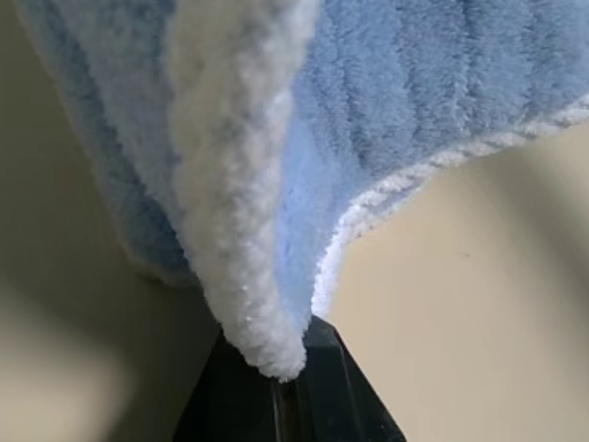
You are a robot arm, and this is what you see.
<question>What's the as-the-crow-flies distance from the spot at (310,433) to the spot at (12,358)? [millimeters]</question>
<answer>57 mm</answer>
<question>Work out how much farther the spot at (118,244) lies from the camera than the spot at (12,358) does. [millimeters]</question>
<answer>30 mm</answer>
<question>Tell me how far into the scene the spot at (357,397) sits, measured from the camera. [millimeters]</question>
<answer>92 mm</answer>
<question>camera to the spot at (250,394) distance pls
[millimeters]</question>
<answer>88 mm</answer>
